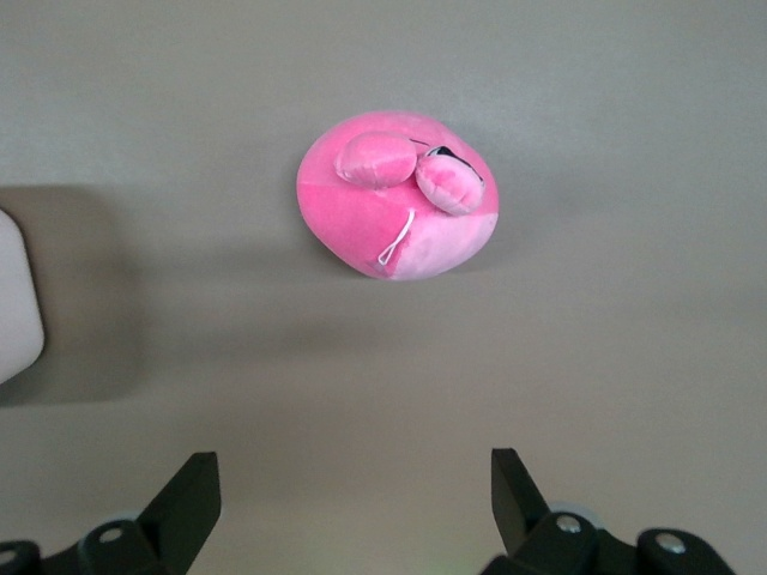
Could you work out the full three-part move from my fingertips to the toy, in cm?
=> Estimate: 2.0 centimeters to the right, 10.6 centimeters up and 20.3 centimeters forward.
